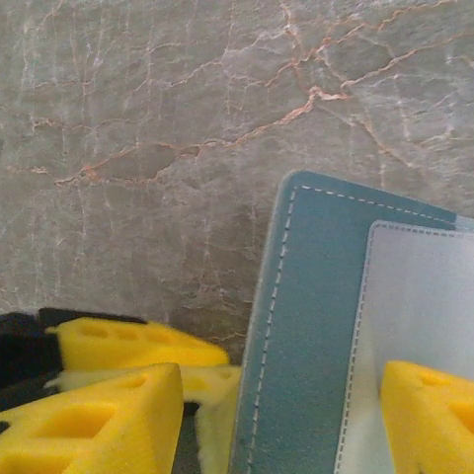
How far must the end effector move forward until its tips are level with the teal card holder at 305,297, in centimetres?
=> 1.1 centimetres
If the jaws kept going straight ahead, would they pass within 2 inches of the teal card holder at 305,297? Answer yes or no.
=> yes
